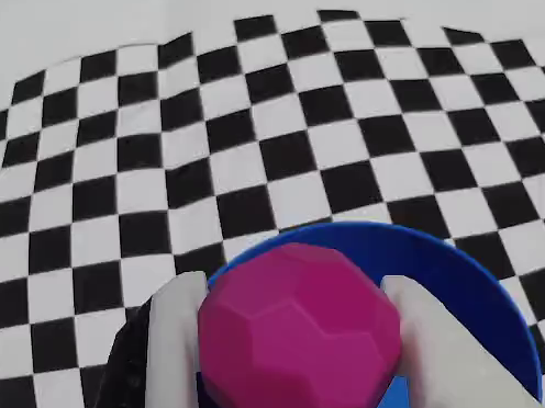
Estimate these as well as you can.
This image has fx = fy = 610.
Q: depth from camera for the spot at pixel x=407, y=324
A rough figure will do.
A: 10 cm
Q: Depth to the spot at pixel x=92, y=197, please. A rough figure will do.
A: 23 cm
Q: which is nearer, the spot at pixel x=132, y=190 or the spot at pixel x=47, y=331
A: the spot at pixel x=47, y=331
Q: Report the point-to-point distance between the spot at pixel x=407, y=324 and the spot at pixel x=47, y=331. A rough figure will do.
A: 15 cm
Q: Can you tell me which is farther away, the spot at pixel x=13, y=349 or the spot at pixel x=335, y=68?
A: the spot at pixel x=335, y=68
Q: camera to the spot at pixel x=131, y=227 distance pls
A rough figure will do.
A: 22 cm
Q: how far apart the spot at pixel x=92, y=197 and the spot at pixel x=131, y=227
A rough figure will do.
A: 2 cm
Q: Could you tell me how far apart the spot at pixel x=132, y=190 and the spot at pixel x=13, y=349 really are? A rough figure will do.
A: 8 cm
